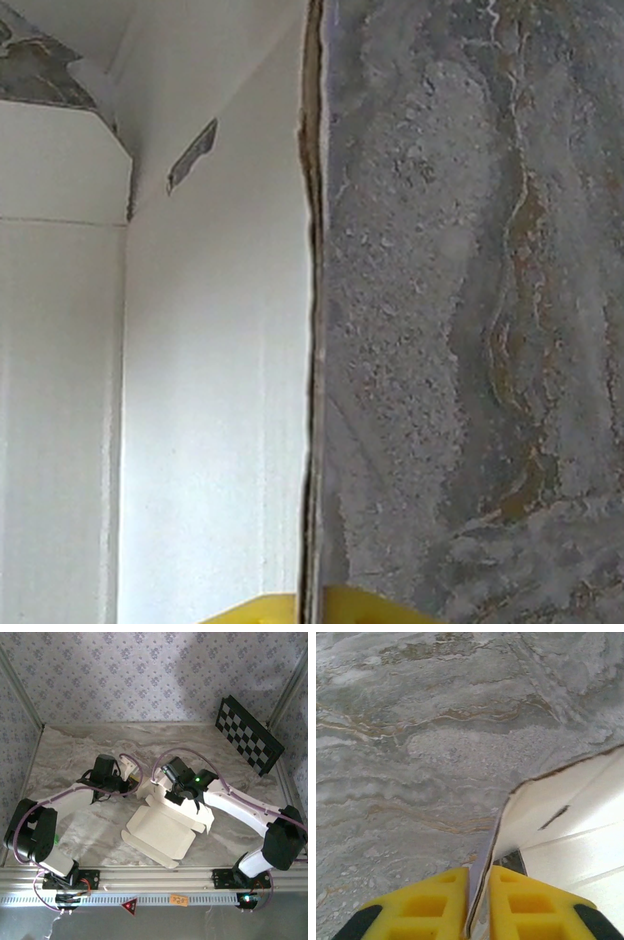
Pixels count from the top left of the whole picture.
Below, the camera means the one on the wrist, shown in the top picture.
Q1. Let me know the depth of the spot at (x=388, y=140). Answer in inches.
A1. 10.1

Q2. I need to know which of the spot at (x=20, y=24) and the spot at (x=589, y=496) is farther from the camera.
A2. spot at (x=589, y=496)

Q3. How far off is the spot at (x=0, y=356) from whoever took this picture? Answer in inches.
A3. 8.2

